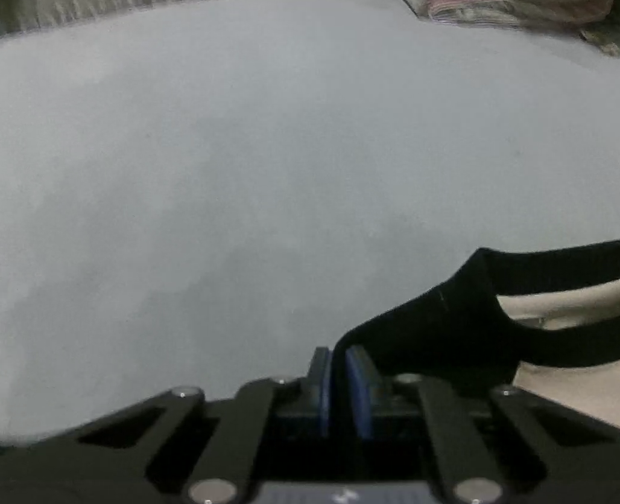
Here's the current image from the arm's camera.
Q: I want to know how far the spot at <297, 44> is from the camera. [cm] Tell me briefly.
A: In this image, the depth of the spot at <297, 44> is roughly 68.4 cm.
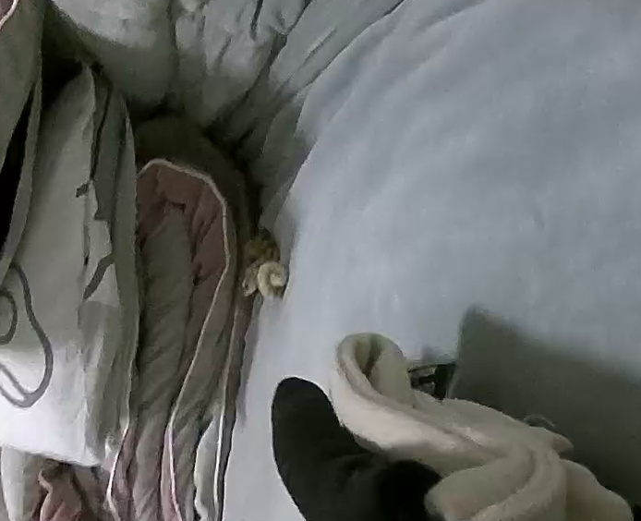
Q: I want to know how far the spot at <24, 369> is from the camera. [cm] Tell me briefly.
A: In this image, the depth of the spot at <24, 369> is roughly 62.8 cm.
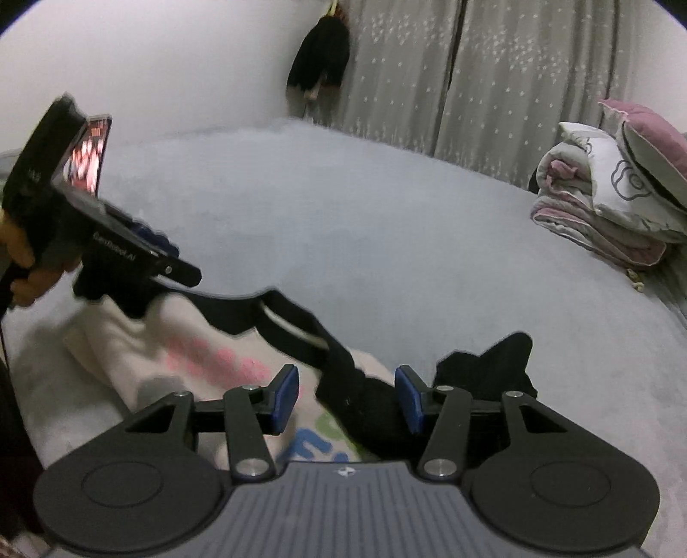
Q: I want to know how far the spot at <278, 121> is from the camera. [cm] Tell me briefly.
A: In this image, the depth of the spot at <278, 121> is roughly 177.0 cm.
